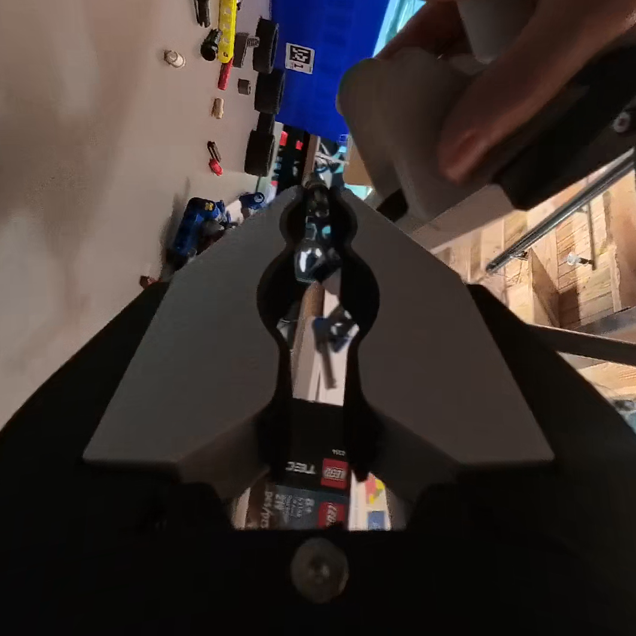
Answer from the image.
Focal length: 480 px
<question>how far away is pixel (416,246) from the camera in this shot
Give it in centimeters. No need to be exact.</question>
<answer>I'd estimate 10 centimeters.</answer>
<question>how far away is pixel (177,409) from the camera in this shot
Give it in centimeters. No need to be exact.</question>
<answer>I'd estimate 7 centimeters.</answer>
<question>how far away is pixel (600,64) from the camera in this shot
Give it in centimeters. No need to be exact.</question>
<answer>I'd estimate 13 centimeters.</answer>
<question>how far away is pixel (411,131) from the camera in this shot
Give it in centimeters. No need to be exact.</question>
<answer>I'd estimate 14 centimeters.</answer>
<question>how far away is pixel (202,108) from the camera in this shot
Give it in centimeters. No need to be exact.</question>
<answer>I'd estimate 25 centimeters.</answer>
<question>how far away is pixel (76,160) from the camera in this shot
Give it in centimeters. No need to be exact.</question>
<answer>I'd estimate 13 centimeters.</answer>
